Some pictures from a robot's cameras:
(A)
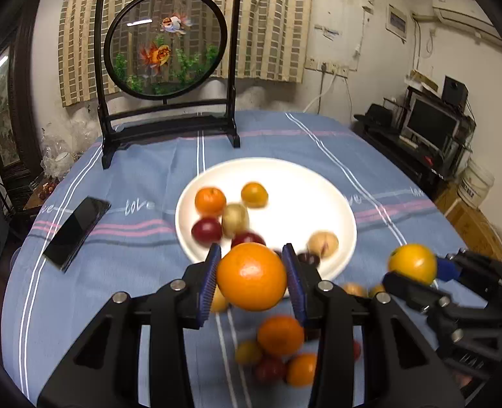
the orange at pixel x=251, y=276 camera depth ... 9 centimeters
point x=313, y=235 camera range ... 24 centimeters
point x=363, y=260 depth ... 24 centimeters
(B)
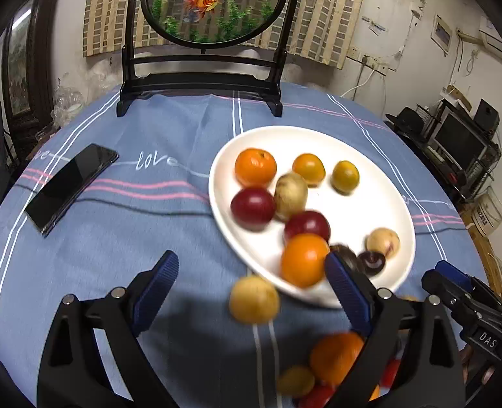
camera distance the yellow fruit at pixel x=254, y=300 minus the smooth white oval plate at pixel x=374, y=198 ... -13 centimeters
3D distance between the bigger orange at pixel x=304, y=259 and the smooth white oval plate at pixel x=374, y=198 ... 19 centimeters
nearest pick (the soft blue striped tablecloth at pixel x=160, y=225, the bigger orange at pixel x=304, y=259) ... The bigger orange
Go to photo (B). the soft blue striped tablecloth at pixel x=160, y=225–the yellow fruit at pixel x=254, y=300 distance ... 11 centimeters
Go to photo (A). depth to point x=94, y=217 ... 26 centimeters
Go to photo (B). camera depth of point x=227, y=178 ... 21 centimeters
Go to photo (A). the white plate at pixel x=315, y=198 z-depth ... 32 centimeters
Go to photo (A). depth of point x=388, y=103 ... 109 centimeters
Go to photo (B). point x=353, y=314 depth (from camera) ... 7 centimeters
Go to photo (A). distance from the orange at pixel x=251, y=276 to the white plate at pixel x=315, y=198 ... 26 centimeters
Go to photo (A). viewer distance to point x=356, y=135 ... 59 centimeters
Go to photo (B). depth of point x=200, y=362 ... 10 centimeters
